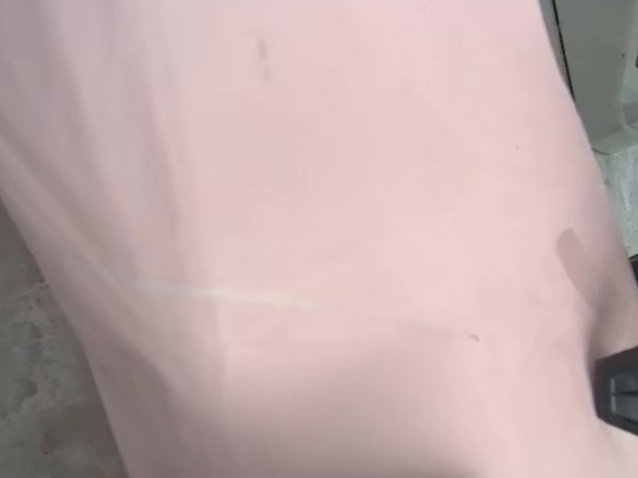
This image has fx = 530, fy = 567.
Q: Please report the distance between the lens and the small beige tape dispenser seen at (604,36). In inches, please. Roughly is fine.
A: approx. 13 in
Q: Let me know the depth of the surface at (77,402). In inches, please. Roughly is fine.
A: approx. 5 in
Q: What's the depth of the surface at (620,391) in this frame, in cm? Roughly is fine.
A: approx. 14 cm
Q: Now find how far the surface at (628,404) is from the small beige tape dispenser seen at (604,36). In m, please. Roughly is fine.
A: approx. 0.27 m
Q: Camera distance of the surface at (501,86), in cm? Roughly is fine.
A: approx. 13 cm
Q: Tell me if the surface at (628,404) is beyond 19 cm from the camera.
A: nope
